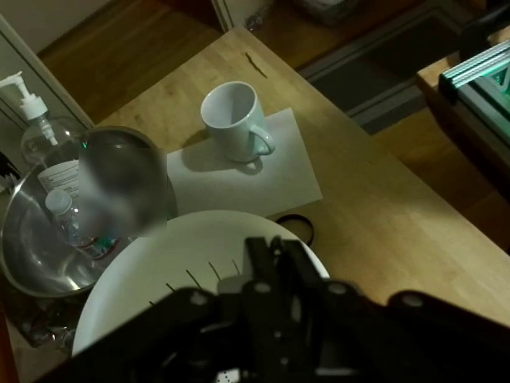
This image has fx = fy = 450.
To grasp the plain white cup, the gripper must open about 3 inches.
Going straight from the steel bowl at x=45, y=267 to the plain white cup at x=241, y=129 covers 13 inches.
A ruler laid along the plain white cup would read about 4 inches.
